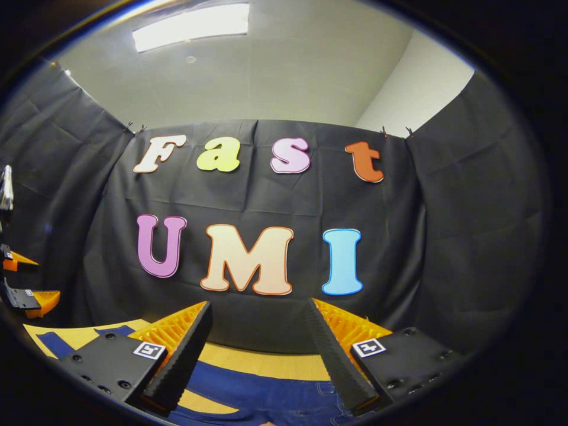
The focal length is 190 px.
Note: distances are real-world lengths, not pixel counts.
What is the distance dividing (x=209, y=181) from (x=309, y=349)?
0.900m

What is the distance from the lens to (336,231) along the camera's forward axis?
71.1 cm

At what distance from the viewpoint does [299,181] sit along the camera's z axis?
0.767 metres

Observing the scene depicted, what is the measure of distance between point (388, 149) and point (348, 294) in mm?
838

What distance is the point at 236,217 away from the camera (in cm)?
69.5

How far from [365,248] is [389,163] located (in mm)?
520

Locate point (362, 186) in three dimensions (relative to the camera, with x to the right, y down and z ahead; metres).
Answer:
(0.354, -0.133, 0.787)

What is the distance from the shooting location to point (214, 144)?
82.4cm

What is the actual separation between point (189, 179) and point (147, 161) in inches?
13.47

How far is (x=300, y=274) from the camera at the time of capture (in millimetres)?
649

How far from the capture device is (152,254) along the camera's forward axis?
615 millimetres

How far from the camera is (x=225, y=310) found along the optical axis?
0.583 m

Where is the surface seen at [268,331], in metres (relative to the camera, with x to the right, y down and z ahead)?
(-0.043, 0.501, 0.578)

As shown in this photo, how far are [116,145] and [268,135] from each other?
3.279ft

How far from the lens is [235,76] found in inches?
56.17

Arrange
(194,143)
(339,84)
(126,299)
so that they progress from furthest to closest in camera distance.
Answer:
1. (339,84)
2. (194,143)
3. (126,299)

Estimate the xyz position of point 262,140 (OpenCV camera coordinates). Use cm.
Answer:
(-9.5, -39.3, 84.0)

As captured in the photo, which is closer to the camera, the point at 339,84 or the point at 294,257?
the point at 294,257

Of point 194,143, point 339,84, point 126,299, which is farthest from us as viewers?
point 339,84

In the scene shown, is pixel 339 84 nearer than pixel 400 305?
No

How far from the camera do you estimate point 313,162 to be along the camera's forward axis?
0.806 m

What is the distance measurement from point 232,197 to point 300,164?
0.336 m
